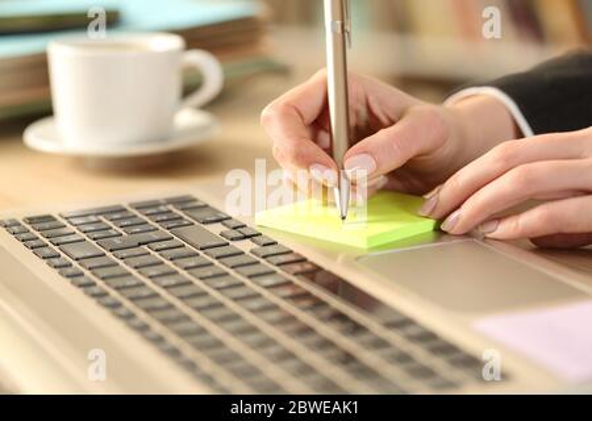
is the white coffee cup behind the spot at (526,337) depth-wise
Answer in JSON.
=> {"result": true}
Next: depth of the white saucer at (176,141) minus depth of the green sticky note at (358,224). I need it in centimeters. Answer in JSON.
=> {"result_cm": 20.7}
Which is closest to the camera between the spot at (109,253) and the spot at (507,124)? Answer in JSON.
=> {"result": "spot at (109,253)"}
Estimate depth: the spot at (324,207). I need it in centimeters. Answer in JSON.
=> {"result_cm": 93.1}
How far is the white coffee cup at (125,86) to the white saucer at (176,141)? I need it in centimeters. Answer in JSON.
=> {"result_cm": 5.3}
